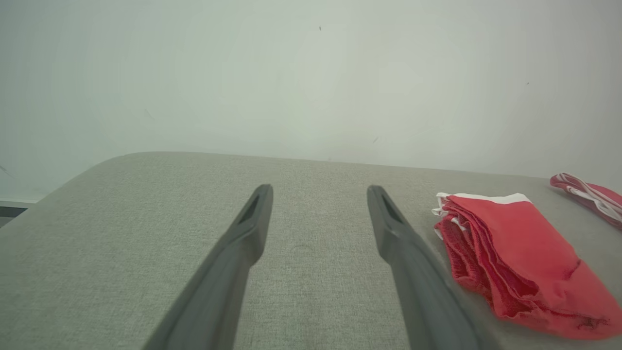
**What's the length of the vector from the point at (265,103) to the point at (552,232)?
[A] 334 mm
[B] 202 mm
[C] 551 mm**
C

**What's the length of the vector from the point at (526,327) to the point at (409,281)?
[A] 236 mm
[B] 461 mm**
A

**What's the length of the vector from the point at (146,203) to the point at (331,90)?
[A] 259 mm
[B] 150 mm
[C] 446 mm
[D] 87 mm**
C

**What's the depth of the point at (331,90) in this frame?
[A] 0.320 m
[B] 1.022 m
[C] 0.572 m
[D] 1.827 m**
C

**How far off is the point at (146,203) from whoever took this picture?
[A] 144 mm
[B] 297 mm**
B

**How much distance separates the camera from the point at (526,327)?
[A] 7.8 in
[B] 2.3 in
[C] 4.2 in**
A

